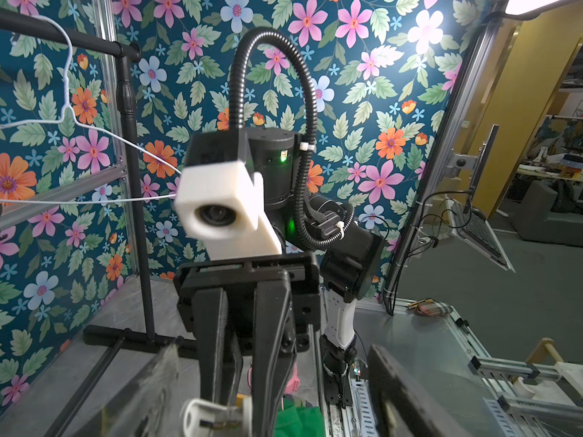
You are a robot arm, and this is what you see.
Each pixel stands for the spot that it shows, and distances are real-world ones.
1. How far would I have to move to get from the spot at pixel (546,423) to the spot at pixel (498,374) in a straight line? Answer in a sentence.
distance from the spot at pixel (546,423) to the spot at pixel (498,374) is roughly 12.9cm
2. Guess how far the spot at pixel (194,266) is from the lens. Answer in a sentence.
The estimated depth of the spot at pixel (194,266) from the camera is 18.7cm.
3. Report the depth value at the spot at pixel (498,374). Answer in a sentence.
In camera coordinates, the spot at pixel (498,374) has a depth of 82.8cm.
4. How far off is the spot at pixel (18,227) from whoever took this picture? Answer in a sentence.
By my estimate, the spot at pixel (18,227) is 51.9cm from the camera.
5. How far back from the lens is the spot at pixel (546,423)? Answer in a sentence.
Looking through the camera, the spot at pixel (546,423) is about 72.3cm away.
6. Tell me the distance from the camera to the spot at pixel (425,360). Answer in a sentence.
Along the camera's viewing axis, the spot at pixel (425,360) is 83.7cm out.
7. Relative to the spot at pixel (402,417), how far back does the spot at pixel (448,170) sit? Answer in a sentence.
The depth of the spot at pixel (448,170) exceeds that of the spot at pixel (402,417) by 74.5cm.
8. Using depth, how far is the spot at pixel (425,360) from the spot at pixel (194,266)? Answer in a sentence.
The spot at pixel (425,360) and the spot at pixel (194,266) sit about 92.5cm from each other.
